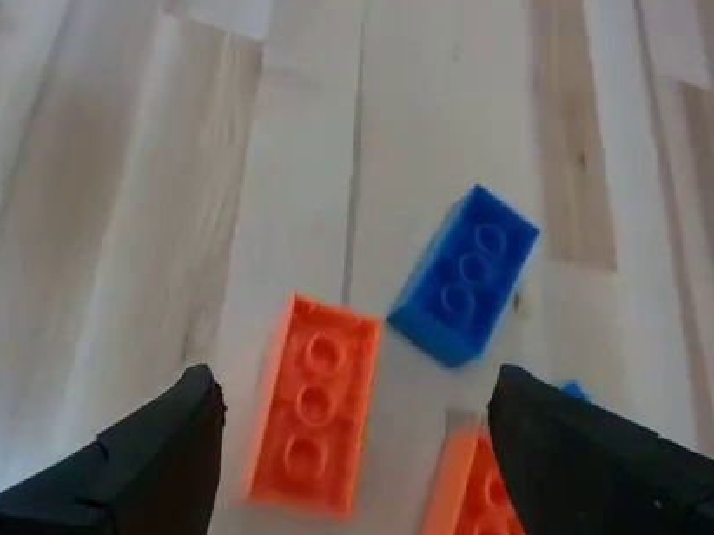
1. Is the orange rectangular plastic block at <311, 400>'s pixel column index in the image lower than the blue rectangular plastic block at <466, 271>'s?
yes
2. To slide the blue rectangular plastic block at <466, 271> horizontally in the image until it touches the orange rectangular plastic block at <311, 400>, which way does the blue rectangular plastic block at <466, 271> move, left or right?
left
